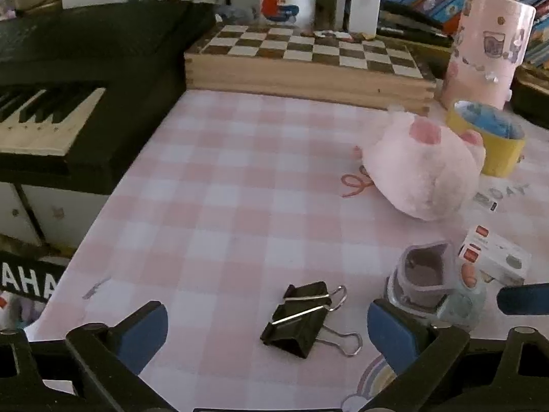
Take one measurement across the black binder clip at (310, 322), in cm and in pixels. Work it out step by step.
Physical size ≈ 3.7 cm
Edges: (309, 283), (312, 347)
Apparent size = √((312 - 309)² + (347 - 283)²) = 64 px
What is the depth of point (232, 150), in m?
0.338
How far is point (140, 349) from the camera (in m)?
0.112
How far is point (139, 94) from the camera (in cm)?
36.3
